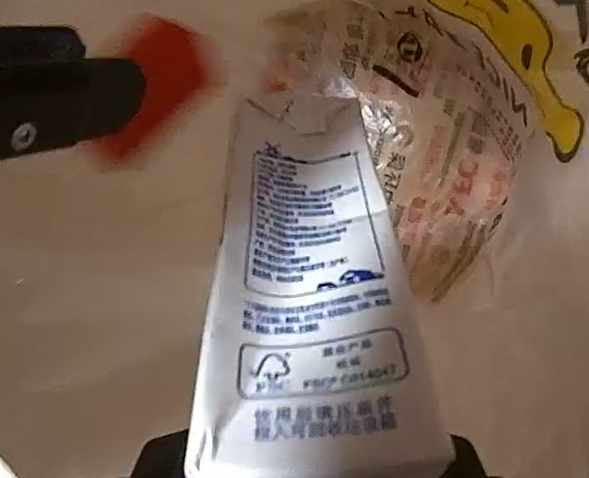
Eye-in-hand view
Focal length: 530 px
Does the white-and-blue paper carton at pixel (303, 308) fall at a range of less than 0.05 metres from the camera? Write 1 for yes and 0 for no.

0

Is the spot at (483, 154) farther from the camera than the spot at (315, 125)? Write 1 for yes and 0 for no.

1

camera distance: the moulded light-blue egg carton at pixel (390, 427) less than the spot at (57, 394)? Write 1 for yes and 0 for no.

moulded light-blue egg carton not found

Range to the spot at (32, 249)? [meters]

roughly 0.187 metres

